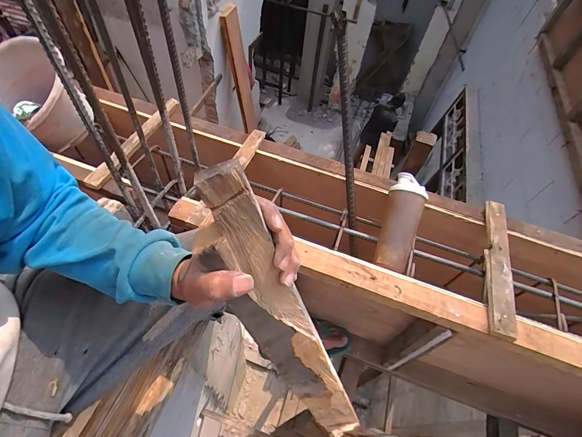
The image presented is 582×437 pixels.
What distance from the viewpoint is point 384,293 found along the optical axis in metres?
0.589

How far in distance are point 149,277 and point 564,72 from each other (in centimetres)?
246.7

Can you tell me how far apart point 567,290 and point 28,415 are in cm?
101.0

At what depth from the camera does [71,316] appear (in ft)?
1.340

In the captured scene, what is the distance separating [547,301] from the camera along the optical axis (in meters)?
0.770

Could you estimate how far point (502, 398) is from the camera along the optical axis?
2.706 feet

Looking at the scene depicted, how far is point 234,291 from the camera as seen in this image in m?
0.249

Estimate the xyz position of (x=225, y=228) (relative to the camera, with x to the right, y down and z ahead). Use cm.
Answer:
(-5.1, 0.8, 24.2)

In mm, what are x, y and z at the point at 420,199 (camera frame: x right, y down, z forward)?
(278, -41, 663)

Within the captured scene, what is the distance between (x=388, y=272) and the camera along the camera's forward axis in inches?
24.57

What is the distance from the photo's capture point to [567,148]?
1.561 metres

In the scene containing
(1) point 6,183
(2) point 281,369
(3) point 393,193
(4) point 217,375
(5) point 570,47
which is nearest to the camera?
(1) point 6,183

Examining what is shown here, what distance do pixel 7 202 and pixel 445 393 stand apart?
40.03 inches

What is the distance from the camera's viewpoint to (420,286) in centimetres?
61.0

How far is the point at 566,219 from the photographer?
148.2cm

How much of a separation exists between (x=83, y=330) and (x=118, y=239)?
0.559ft

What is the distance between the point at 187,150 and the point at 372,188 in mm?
480

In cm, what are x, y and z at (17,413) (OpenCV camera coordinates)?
(-30.5, 21.7, 34.4)

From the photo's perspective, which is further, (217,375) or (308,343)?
(217,375)

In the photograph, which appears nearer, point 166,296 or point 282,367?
point 166,296

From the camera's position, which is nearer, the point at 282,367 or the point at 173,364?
the point at 282,367

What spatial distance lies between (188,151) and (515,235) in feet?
2.686

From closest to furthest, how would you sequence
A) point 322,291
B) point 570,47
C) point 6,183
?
point 6,183
point 322,291
point 570,47
